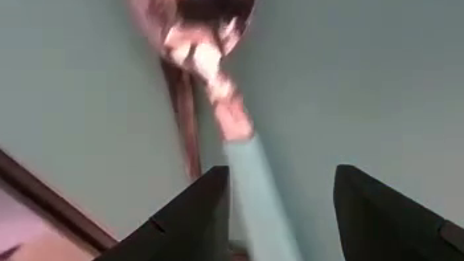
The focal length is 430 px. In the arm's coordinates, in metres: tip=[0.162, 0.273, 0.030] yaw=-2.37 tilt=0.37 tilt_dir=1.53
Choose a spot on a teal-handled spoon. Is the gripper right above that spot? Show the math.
Teal-handled spoon: pixel (226, 78)
Spot straight below the gripper: (311, 135)
Error right in the image: about -0.023 m
Error up in the image: about 0.019 m
Image right, in the arm's axes = (cos(yaw), sin(yaw)) = (cos(-2.37), sin(-2.37)) = (-0.717, -0.697)
Image up, in the arm's axes = (-sin(yaw), cos(yaw)) = (0.697, -0.717)
Move = error right * image right + error up * image up = -0.023 * (-0.717, -0.697) + 0.019 * (0.697, -0.717) = (0.030, 0.002) m
New position = tip + move = (0.162, 0.273) + (0.030, 0.002) = (0.192, 0.275) m
Length of the move = sqrt(0.030^2 + 0.002^2) = 0.030 m
Lined up (within 0.02 m)? 0.030 >= 0.02, so no
